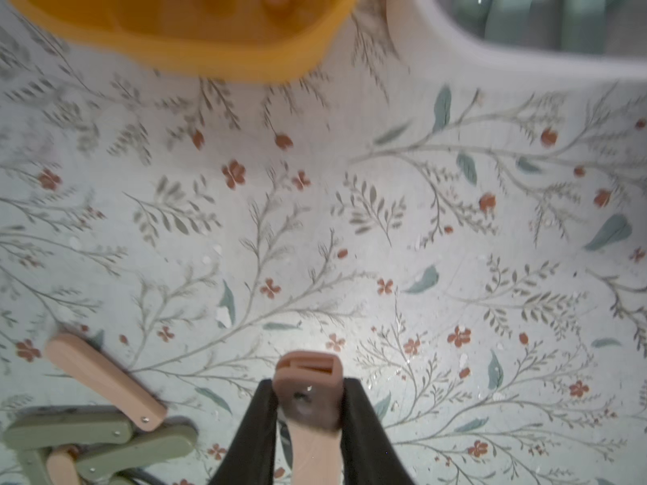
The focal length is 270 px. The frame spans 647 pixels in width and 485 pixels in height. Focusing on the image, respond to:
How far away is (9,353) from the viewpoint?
0.203 metres

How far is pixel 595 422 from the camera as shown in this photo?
0.689 ft

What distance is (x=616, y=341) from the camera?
0.648ft

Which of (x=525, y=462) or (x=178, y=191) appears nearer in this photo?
(x=178, y=191)

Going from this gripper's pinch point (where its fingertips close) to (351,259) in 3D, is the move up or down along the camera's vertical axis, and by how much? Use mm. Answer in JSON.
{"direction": "up", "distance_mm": 39}

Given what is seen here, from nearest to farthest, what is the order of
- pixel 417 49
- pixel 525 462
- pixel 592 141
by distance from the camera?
pixel 417 49
pixel 592 141
pixel 525 462

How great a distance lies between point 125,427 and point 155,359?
0.056 m

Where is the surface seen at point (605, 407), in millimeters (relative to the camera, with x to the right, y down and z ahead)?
(208, 114, 207)

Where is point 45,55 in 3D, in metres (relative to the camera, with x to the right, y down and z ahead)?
(-0.173, -0.110, 0.164)

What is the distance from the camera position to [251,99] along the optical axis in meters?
0.169

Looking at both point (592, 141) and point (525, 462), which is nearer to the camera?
point (592, 141)

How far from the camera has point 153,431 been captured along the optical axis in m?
0.210

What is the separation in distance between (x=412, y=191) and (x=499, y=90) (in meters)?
0.074

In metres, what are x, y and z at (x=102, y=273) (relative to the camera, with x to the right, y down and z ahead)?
(-0.159, 0.021, 0.191)

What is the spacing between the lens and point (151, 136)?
17.3 centimetres

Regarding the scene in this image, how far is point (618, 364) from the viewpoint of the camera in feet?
0.658

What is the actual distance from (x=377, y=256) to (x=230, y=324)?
4.53 inches

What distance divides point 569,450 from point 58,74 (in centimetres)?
43.8

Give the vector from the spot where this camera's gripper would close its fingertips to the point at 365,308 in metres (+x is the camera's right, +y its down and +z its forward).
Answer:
(0.032, -0.006, 0.099)

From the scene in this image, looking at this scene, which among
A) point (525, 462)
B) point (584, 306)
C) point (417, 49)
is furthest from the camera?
point (525, 462)

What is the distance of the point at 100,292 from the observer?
193mm

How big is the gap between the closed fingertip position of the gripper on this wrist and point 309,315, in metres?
0.101

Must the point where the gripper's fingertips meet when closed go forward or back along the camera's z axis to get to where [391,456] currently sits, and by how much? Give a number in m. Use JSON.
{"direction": "back", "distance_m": 0.035}

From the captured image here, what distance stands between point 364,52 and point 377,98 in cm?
2.6

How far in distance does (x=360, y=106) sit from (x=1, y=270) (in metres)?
0.276

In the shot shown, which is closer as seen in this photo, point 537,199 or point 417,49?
point 417,49

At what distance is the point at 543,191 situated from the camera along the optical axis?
17.8 centimetres
